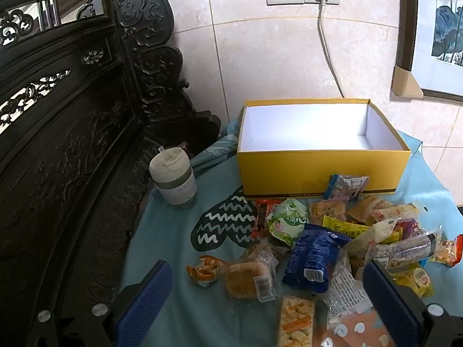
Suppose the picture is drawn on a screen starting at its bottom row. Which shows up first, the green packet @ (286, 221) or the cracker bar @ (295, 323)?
the cracker bar
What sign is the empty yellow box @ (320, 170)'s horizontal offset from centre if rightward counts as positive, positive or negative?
positive
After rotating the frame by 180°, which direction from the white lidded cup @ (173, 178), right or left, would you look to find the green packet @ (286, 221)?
left
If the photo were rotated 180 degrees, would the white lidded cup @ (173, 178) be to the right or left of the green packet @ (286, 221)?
right
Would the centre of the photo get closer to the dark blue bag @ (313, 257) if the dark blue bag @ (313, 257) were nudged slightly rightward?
no
